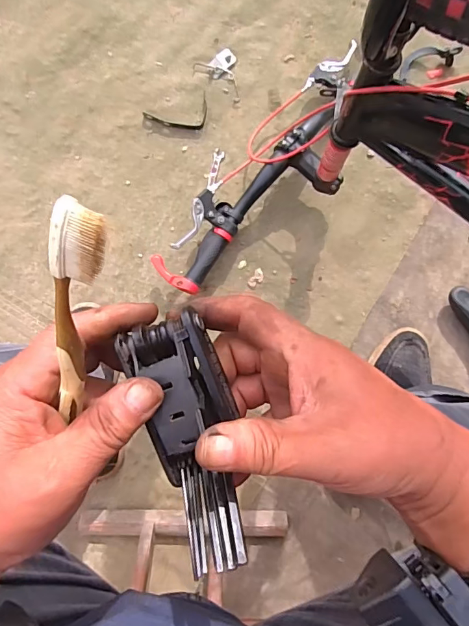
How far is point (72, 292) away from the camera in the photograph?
713 millimetres

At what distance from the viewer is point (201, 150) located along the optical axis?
73.4cm

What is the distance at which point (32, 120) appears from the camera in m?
0.725

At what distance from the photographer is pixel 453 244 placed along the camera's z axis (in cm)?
75.2

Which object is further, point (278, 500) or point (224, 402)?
point (278, 500)

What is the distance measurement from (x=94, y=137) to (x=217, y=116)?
0.689 ft

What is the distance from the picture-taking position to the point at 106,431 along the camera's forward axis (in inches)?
7.78

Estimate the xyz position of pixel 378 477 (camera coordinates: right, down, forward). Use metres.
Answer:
(0.063, 0.071, 0.189)

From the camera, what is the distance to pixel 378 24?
33.8 centimetres

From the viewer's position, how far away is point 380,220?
0.746 m

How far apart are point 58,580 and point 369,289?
1.955ft

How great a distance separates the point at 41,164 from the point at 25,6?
25.9 cm

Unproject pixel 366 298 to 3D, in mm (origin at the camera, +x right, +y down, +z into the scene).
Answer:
(223, -25, 738)

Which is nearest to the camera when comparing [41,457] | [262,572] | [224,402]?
[41,457]

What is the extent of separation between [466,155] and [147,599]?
1.558ft

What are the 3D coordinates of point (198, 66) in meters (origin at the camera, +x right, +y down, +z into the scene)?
(-0.061, -0.420, 0.742)

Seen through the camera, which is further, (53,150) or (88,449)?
(53,150)

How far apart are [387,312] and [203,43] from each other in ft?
1.822

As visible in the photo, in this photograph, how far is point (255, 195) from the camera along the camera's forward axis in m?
0.682

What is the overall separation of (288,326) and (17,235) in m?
0.651

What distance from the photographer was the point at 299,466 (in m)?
0.187

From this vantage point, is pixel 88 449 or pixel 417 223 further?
pixel 417 223

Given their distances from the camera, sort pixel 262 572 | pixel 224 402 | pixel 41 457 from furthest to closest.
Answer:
pixel 262 572, pixel 224 402, pixel 41 457
